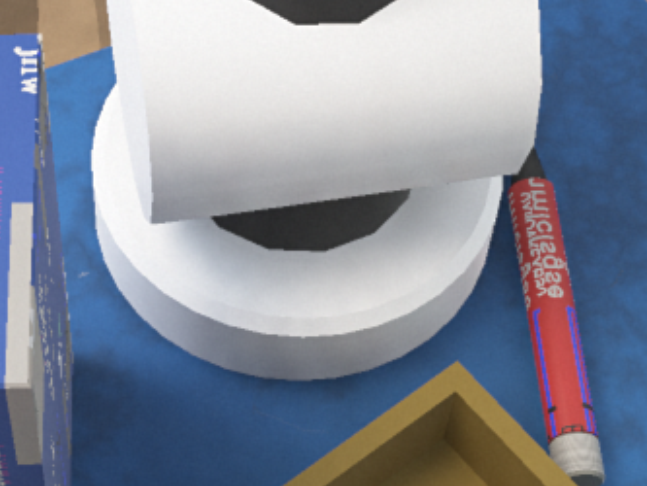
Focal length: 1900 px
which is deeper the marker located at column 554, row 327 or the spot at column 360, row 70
the marker located at column 554, row 327
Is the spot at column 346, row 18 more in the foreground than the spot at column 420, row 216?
yes
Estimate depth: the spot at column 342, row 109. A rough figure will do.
50 cm
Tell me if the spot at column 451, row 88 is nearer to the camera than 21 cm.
no
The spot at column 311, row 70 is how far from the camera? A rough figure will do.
50 cm
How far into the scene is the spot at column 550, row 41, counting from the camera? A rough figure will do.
67 cm
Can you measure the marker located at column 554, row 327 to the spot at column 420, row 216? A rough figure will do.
5 cm
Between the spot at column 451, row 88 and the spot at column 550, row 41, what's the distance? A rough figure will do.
17 cm
